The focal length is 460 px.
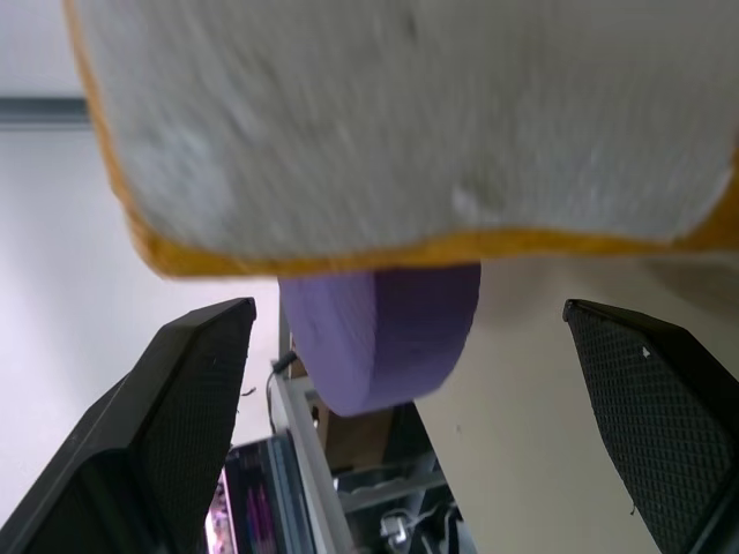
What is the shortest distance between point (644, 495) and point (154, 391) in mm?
79

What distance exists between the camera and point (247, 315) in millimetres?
95

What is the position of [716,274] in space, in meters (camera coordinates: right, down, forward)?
(0.071, -0.001, 0.091)

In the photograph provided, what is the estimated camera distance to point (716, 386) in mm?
63

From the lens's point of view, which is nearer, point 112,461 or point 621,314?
point 112,461

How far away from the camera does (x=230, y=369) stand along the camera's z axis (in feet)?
0.280

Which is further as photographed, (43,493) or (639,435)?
(639,435)

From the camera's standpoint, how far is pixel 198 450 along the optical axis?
70mm

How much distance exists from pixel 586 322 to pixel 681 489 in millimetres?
34

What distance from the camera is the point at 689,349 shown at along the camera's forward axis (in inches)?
2.73

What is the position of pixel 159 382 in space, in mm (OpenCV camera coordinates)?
(-29, 15, 64)

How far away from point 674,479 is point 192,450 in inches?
2.85

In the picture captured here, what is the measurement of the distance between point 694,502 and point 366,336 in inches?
2.49

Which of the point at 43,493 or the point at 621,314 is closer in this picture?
the point at 43,493

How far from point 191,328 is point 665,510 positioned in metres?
0.080

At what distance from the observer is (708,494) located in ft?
0.198

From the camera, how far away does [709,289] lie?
9.4 cm

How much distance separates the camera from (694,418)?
6.2 cm

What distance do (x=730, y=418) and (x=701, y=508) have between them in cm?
1.4

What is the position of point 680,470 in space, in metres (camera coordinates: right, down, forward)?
(0.045, 0.028, 0.065)

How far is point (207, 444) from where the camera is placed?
2.88 inches
